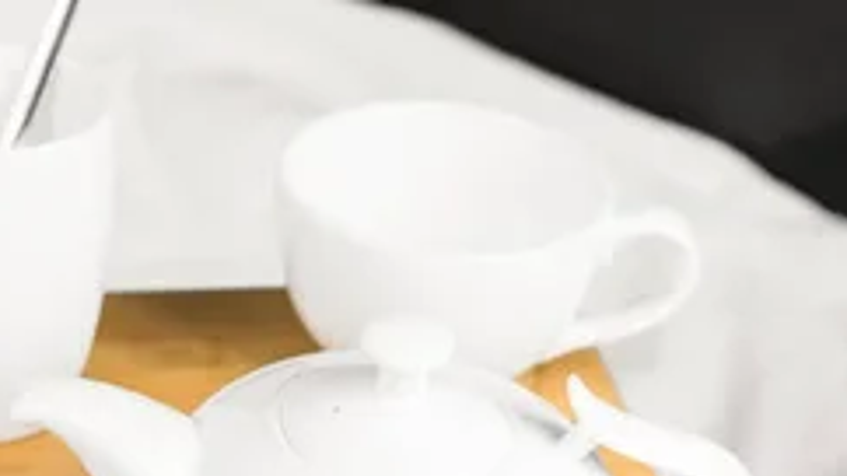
Q: camera to the teapot lid distance pls
Answer in cm.
A: 97.7 cm
Q: Say the depth of the white teacup at [463, 232]. Answer in cm.
A: 114.7 cm
Q: From the camera's point of view, which is nearer: the spot at pixel [824, 323] or the spot at pixel [75, 411]?
A: the spot at pixel [75, 411]
Q: I'd like to know which is nearer the camera: the spot at pixel [197, 166] or the spot at pixel [43, 337].
A: the spot at pixel [43, 337]
